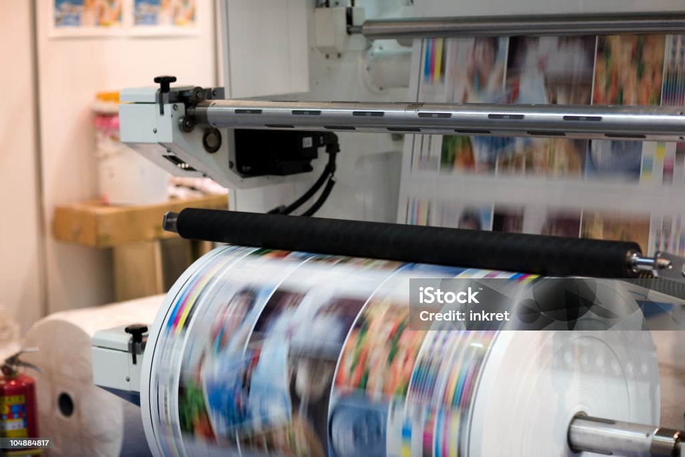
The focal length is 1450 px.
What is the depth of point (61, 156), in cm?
271.0
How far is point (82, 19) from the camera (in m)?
2.73
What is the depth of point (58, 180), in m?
2.71
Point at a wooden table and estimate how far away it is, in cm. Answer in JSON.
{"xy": [134, 240], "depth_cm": 269.4}
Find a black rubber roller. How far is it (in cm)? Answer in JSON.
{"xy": [412, 243], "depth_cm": 140.2}
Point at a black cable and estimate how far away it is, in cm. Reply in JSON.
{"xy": [319, 181], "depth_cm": 171.9}
